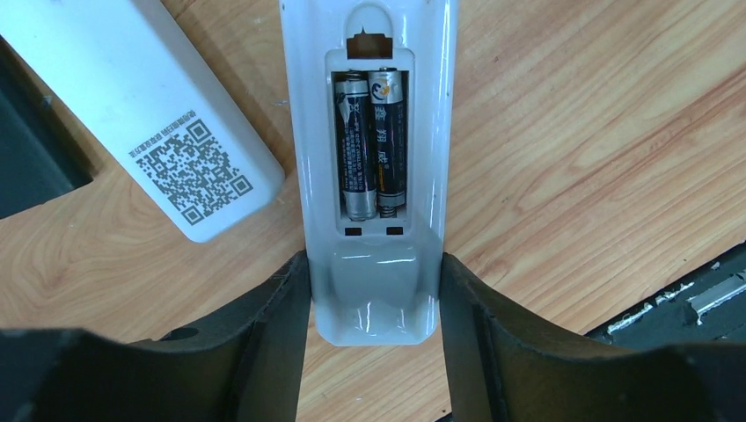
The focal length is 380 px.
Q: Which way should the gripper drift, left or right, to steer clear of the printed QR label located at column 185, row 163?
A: right
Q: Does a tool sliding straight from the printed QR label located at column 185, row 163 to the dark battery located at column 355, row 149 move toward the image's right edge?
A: yes
